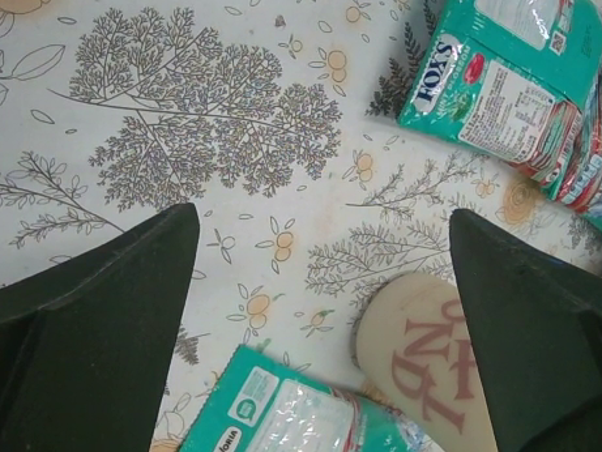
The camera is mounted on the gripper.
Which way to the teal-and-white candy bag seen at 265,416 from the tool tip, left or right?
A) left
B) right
A
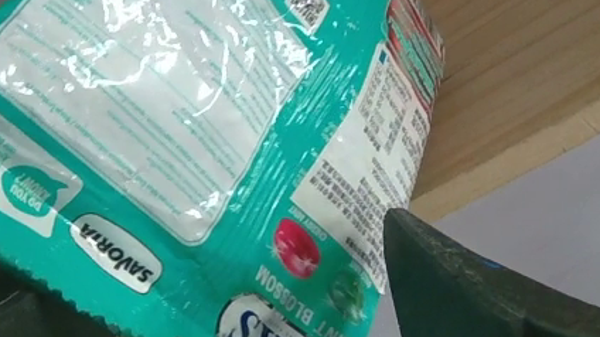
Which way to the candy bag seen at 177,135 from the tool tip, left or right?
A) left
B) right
A
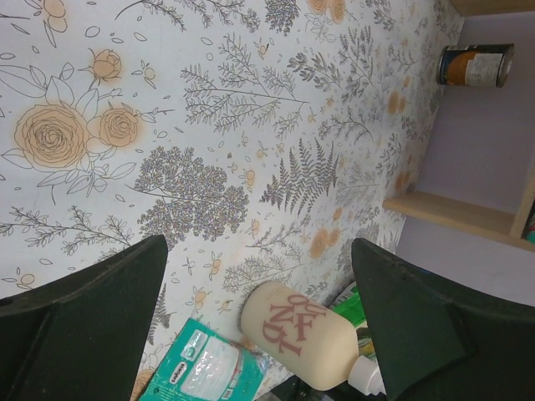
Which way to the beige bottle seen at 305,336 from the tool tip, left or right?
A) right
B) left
A
